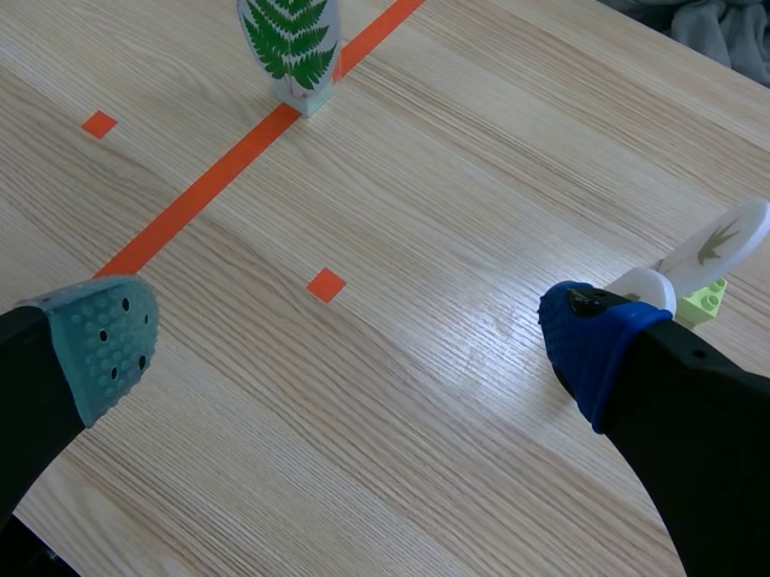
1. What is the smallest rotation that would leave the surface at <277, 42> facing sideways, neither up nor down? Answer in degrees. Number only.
3
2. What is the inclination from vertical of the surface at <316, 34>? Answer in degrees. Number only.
1
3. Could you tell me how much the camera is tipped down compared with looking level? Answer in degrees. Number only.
68
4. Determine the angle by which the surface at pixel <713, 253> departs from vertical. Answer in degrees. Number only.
1
